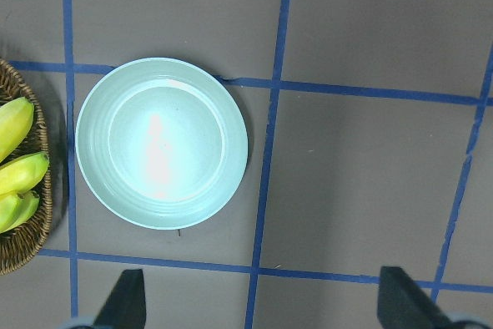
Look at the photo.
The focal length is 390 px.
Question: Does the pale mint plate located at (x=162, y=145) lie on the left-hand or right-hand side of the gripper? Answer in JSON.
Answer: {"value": "left"}

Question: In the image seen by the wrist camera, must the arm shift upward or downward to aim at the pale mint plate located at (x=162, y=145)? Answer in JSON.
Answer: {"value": "up"}

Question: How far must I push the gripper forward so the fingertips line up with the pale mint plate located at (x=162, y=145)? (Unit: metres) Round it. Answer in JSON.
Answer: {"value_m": 0.31}

